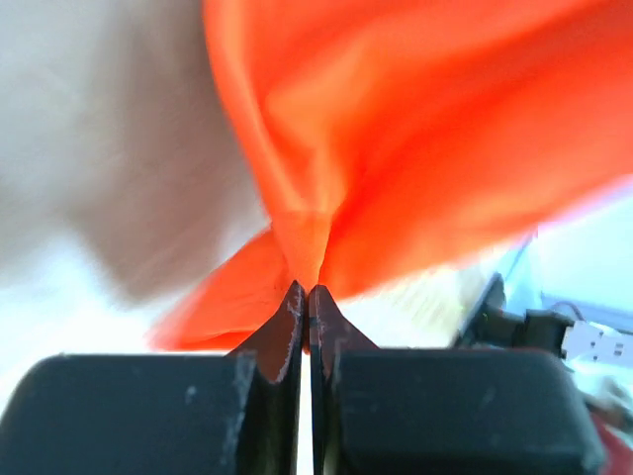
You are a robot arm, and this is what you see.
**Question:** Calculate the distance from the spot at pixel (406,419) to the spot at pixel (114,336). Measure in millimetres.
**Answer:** 284 millimetres.

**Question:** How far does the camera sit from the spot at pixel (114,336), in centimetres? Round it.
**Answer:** 27 centimetres.

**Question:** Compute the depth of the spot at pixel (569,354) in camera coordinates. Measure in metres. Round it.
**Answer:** 0.55 metres.

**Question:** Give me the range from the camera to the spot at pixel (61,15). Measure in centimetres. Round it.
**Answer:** 23 centimetres.

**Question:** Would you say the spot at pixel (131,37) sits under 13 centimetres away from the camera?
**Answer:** No.

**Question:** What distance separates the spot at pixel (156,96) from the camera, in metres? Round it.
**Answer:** 0.27 metres.

